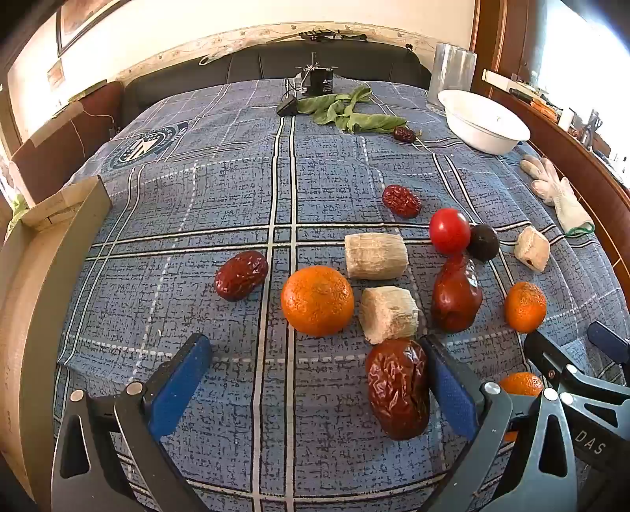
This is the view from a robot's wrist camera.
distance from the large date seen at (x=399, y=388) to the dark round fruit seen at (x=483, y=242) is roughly 116 mm
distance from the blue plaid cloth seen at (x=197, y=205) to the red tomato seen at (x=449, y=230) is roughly 183 mm
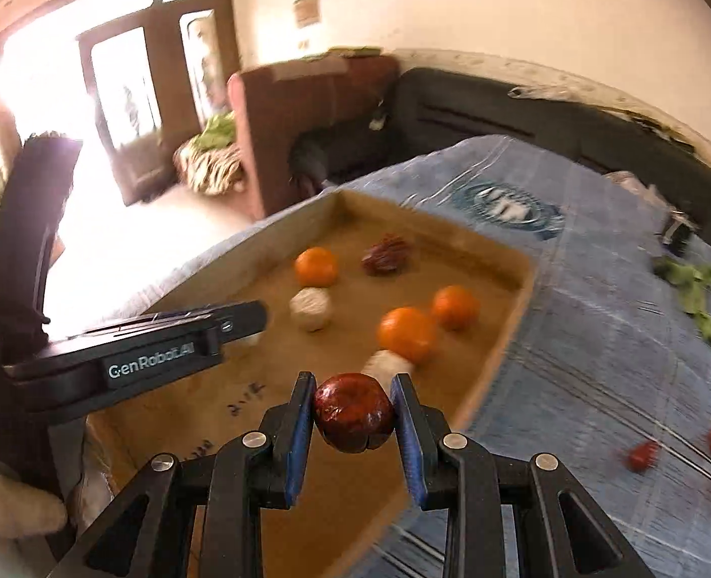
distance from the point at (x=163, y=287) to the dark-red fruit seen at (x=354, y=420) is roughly 243 mm
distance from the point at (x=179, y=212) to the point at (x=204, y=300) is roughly 2276 mm
